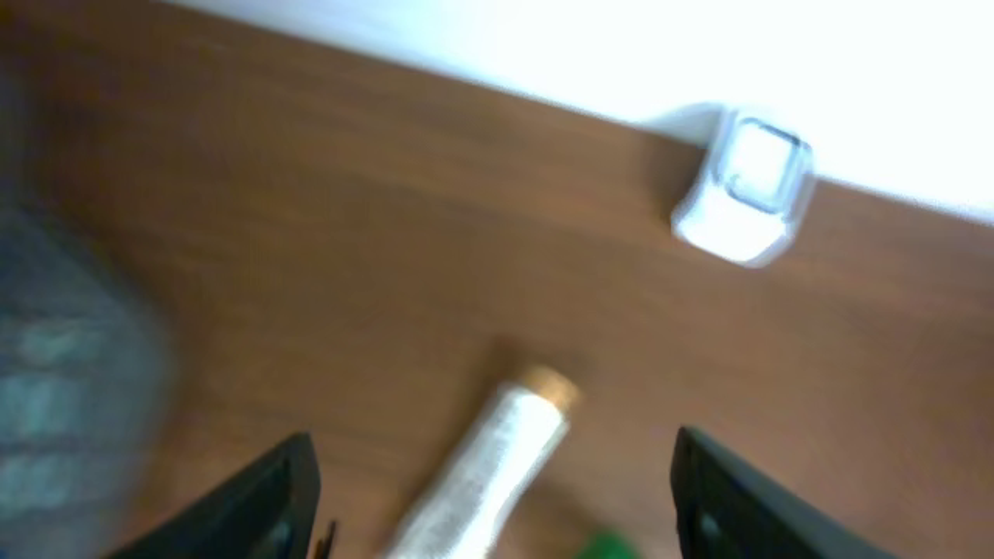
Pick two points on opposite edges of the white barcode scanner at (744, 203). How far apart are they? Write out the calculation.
Actual span ~ 13.7 cm
Edge pixels: (718, 255), (783, 128)
Span in pixels = sqrt((783 - 718)**2 + (255 - 128)**2) = 143 px
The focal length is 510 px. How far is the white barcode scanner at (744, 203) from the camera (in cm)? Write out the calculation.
Distance = focal length * actual span / span in pixels = 510 * 13.7 / 143 = 48.9 cm
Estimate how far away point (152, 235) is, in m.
0.440
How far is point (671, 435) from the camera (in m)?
0.459
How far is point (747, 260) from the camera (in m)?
0.537
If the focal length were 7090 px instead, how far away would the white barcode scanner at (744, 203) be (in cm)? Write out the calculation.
Distance = focal length * actual span / span in pixels = 7090 * 13.7 / 143 = 679.3 cm
